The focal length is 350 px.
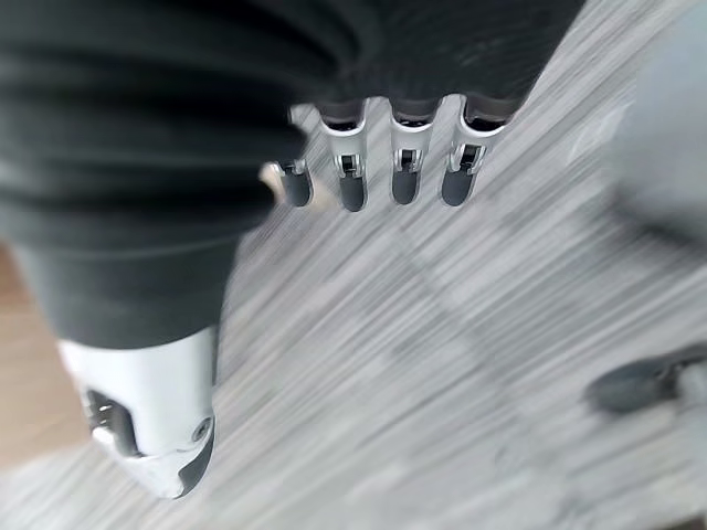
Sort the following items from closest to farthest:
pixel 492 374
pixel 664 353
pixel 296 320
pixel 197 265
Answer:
pixel 197 265
pixel 664 353
pixel 492 374
pixel 296 320

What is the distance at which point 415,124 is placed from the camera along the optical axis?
0.471 ft

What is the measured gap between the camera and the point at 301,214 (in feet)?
2.79

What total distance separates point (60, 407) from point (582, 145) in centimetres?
138.6

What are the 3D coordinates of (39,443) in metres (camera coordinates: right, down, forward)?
(-0.827, 0.456, 0.972)

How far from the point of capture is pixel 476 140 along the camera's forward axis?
140mm

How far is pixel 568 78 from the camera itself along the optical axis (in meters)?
0.56

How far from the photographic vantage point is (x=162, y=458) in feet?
0.28

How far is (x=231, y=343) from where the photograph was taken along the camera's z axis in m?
0.98

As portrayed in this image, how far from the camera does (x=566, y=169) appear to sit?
56.6 centimetres

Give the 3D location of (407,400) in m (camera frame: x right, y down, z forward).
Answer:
(0.145, 0.244, 0.712)

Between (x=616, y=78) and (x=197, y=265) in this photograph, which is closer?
(x=197, y=265)

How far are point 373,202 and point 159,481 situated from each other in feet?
2.29

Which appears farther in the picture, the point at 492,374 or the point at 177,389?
the point at 492,374

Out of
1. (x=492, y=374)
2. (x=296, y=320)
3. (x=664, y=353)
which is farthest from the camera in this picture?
(x=296, y=320)

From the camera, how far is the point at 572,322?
0.57 m

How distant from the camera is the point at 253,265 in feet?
3.08

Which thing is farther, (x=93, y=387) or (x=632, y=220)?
(x=632, y=220)

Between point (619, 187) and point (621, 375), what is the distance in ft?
0.95

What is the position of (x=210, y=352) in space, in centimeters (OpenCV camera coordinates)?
(-2.4, 1.4, 6.6)

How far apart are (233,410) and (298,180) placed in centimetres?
96.2

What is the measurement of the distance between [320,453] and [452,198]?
78.4 centimetres

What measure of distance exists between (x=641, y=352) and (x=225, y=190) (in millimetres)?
679
